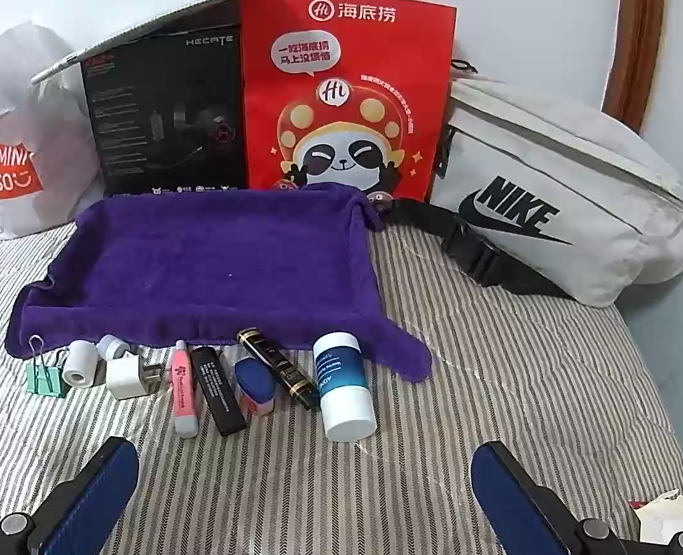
Measured from the camera, the farther of the spot at pixel (343, 248) and the spot at pixel (257, 504) is the spot at pixel (343, 248).
Of the pair the spot at pixel (77, 170) and the spot at pixel (20, 287), the one farther out is the spot at pixel (77, 170).
In this image, the depth of the spot at pixel (416, 310) is roughly 37.0 cm.
